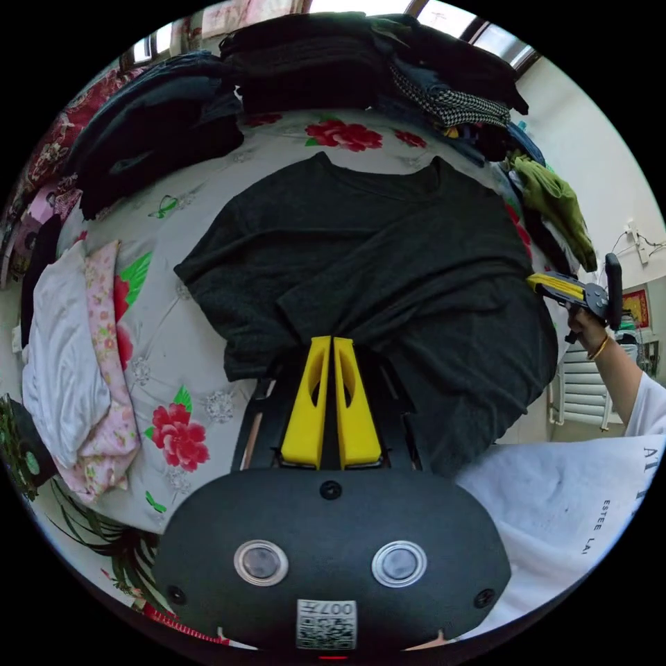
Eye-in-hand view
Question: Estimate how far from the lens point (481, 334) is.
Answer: Roughly 0.219 m

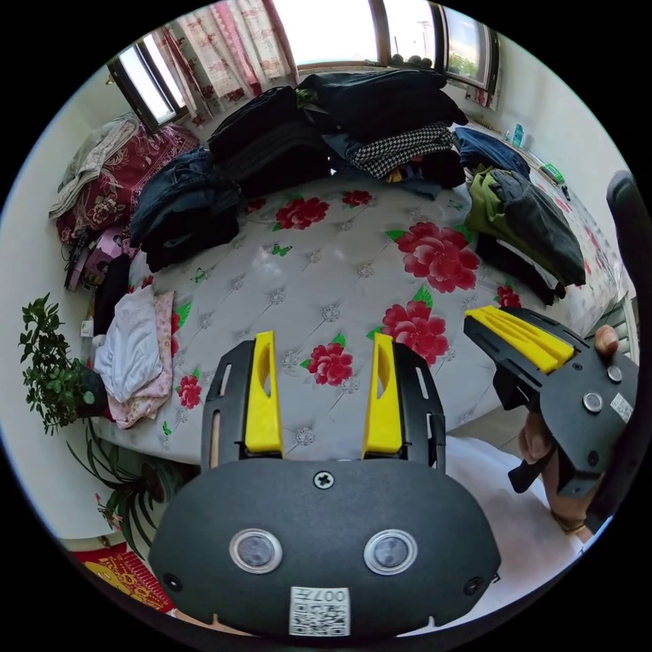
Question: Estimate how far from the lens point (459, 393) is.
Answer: Roughly 0.293 m

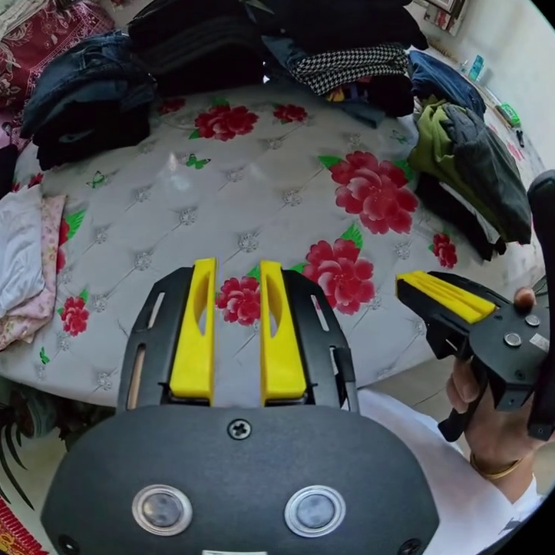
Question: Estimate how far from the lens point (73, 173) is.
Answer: Roughly 0.351 m

